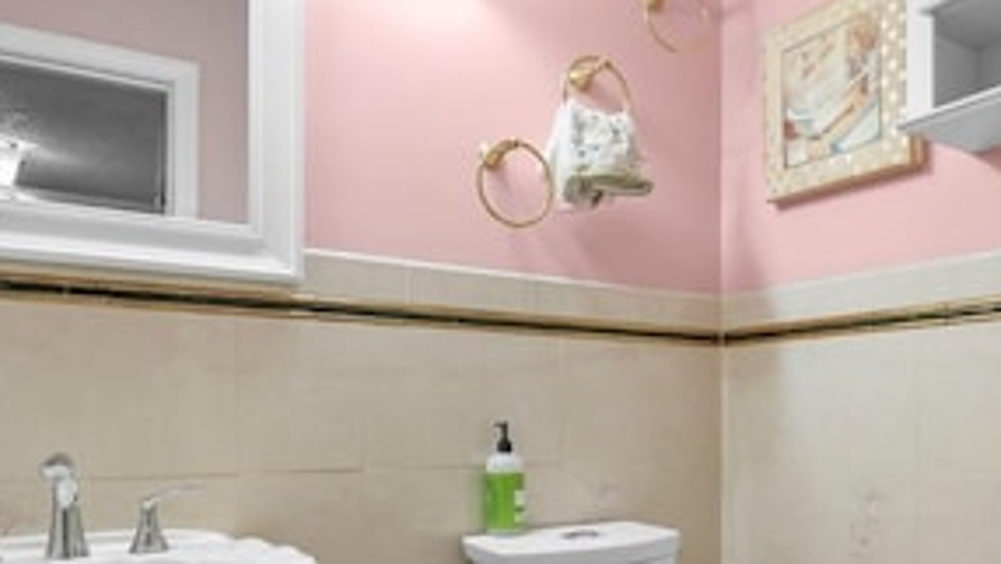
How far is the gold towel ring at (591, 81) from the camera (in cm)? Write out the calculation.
Endpoints: (563, 78), (631, 91)
Physical size ≈ 13.5 cm
Size in pixels = √((631 - 563)² + (91 - 78)²) = 69 px
Focal length ≈ 900 px
Distance = focal length · physical size / size in pixels = 900 · 13.5 / 69 = 176.1 cm
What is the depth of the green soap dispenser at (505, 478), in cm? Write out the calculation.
Endpoints: (503, 421), (503, 533)
Physical size ≈ 20.0 cm
Size in pixels = 533 - 421 = 112 px
Distance = focal length · physical size / size in pixels = 900 · 20.0 / 112 = 160.7 cm
